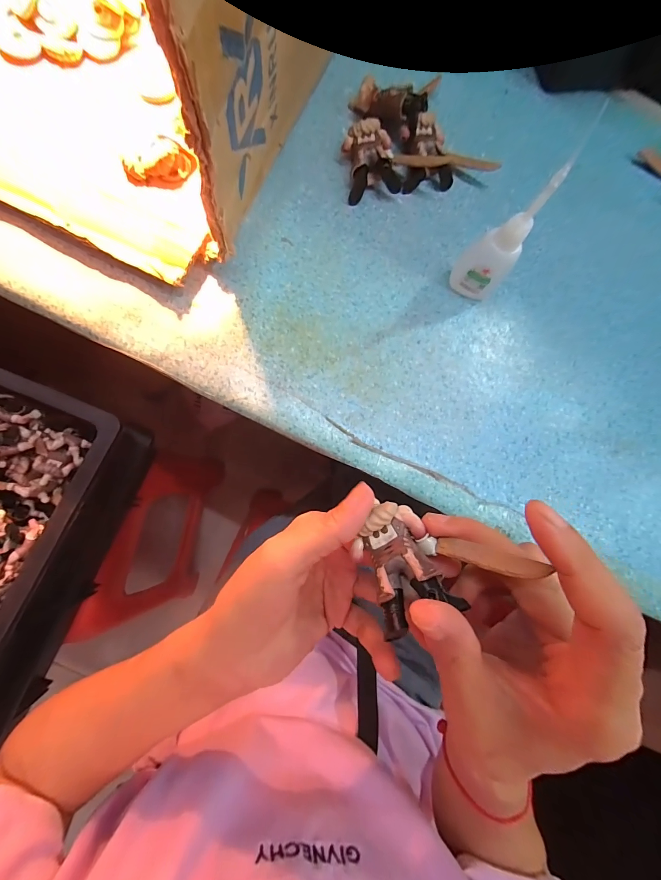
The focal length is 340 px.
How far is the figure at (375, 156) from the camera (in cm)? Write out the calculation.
Edges: (371, 118), (391, 194)
Actual size ≈ 5.9 cm
Apparent size = √((391 - 371)² + (194 - 118)²) = 79 px
Depth = focal length · actual size / apparent size = 340 · 5.9 / 79 = 25.4 cm
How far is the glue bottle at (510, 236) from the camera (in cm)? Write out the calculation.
Edges: (607, 106), (449, 277)
Actual size ≈ 14.7 cm
Apparent size = √((607 - 449)² + (277 - 106)²) = 233 px
Depth = focal length · actual size / apparent size = 340 · 14.7 / 233 = 21.5 cm
